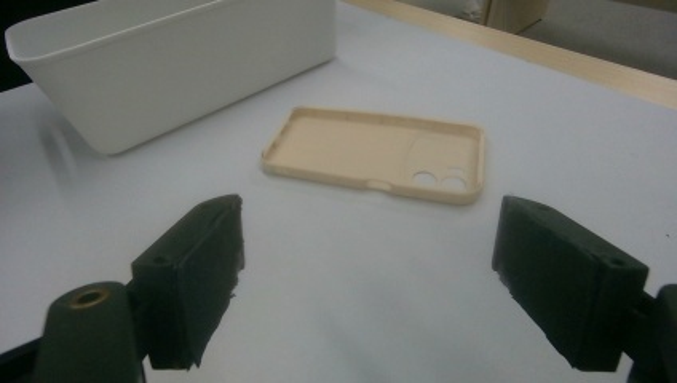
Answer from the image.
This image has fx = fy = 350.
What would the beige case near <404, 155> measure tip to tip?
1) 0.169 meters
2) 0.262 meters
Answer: 1
